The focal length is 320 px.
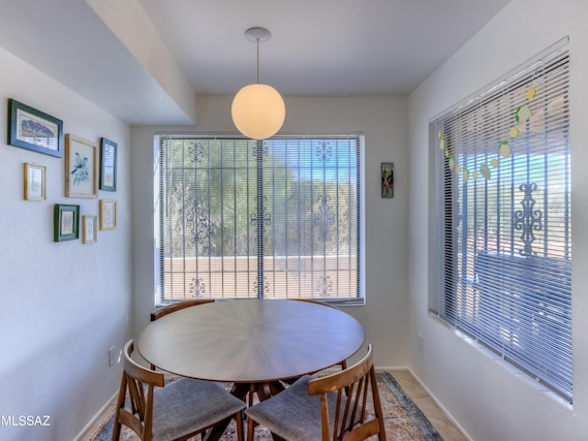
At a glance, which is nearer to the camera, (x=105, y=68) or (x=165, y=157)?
(x=105, y=68)

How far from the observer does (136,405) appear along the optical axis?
4.51 ft

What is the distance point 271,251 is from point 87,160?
1.52 m

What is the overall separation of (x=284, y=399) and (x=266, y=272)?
138 cm

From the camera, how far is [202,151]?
2784 mm

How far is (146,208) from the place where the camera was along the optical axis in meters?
2.72

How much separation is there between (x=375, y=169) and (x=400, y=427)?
1.91 meters

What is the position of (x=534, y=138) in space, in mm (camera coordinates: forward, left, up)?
(1474, -1100, 373)

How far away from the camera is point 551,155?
1388mm

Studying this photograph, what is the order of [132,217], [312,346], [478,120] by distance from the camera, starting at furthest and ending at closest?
[132,217] → [478,120] → [312,346]

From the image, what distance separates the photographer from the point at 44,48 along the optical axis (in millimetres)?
1409

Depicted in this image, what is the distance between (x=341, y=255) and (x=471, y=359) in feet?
4.12

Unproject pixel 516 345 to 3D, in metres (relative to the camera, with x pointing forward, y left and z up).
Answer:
(1.61, -1.11, -0.62)

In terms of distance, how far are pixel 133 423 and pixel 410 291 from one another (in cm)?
222

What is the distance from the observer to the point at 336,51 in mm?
2021

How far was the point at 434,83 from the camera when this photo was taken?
2.35m

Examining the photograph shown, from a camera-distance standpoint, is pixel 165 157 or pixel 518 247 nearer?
pixel 518 247

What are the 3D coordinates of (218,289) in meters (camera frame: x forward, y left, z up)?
(2.80, 0.66, -0.61)

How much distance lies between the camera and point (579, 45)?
123 centimetres

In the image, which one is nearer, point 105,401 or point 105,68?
point 105,68

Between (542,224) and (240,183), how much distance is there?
2.10m

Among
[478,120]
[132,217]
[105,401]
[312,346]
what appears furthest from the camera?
[132,217]

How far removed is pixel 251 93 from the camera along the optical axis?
5.38 feet
